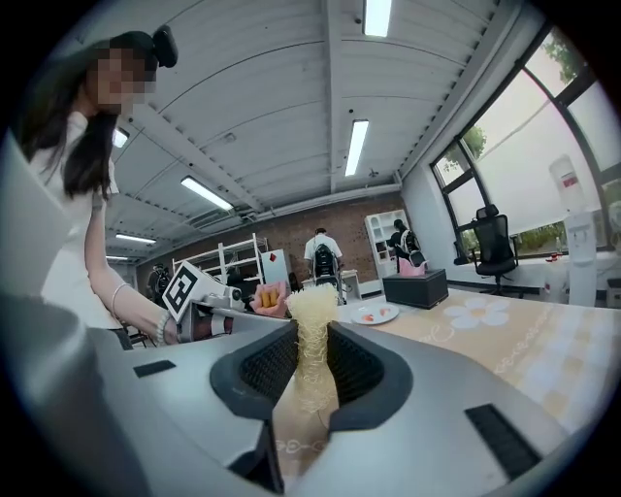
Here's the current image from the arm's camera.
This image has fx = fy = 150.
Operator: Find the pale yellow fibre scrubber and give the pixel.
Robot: (311,334)
